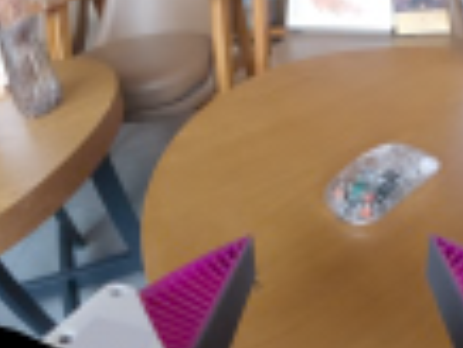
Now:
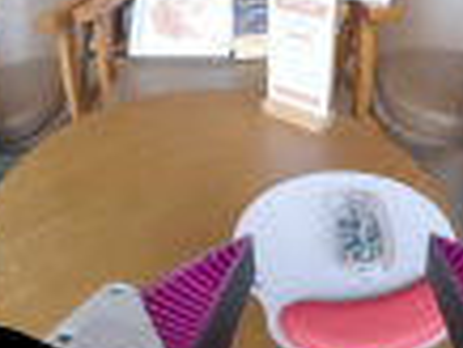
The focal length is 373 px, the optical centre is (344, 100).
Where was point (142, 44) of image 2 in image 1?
[299, 16]
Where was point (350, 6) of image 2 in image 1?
out of view
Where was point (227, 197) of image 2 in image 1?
out of view
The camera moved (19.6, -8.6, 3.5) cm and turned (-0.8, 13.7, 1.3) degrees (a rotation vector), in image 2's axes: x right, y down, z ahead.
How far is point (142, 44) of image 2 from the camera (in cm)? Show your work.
Match in image 1: (299, 16)
Lens distortion: too large to triangulate
Depth ≈ 93.2 cm
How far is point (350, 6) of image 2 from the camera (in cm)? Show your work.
Match in image 1: out of view, so can't triangulate
Depth ≈ 85.6 cm
